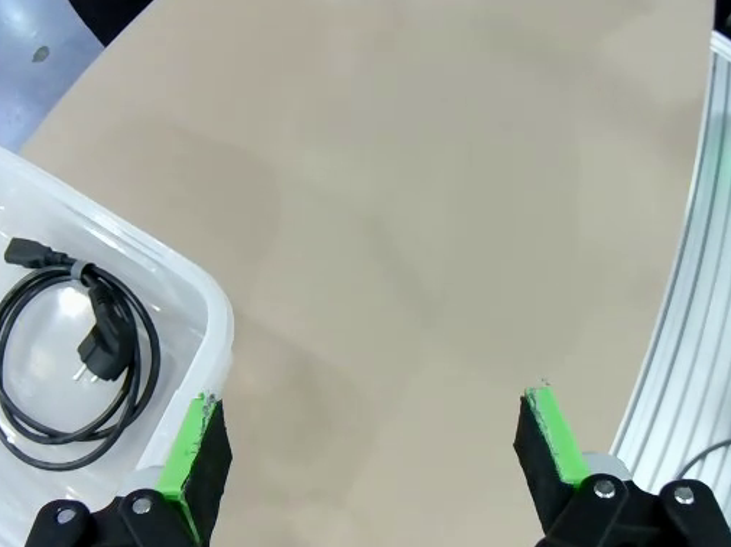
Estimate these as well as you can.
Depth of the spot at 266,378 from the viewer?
37.0cm from the camera.

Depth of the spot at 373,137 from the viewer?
43.9cm from the camera.

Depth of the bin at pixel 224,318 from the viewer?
27.3cm from the camera.

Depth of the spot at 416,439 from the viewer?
35.8cm from the camera.

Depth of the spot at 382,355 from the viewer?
37.8cm from the camera.

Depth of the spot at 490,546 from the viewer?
33.3cm from the camera.

